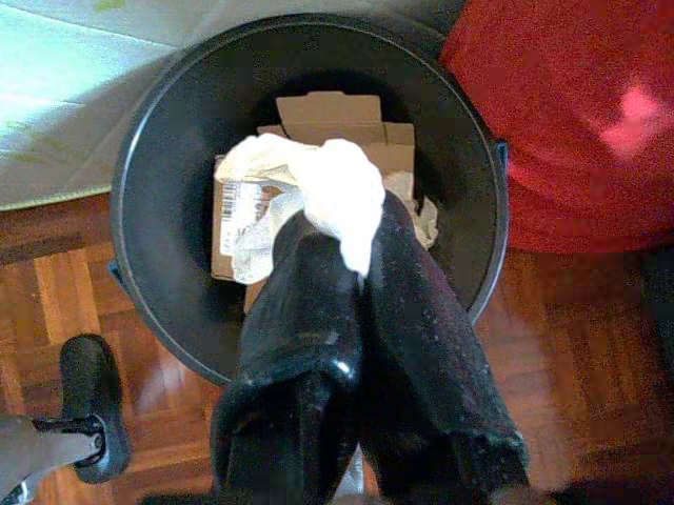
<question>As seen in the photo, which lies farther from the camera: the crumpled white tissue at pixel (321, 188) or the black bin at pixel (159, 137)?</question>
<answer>The farther one is the black bin.</answer>
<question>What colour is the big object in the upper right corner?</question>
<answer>Bright red</answer>
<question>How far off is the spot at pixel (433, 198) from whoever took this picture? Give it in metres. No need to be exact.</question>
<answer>Its depth is about 0.42 m.</answer>
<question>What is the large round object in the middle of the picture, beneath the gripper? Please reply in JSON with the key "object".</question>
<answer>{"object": "bin"}</answer>
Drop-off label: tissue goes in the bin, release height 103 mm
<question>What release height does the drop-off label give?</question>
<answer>The label gives a release height of 103 mm.</answer>
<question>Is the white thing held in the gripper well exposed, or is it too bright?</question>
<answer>It is too bright, with much of its detail washed out to plain white.</answer>
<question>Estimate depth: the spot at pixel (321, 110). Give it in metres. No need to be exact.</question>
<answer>It's about 0.41 m away.</answer>
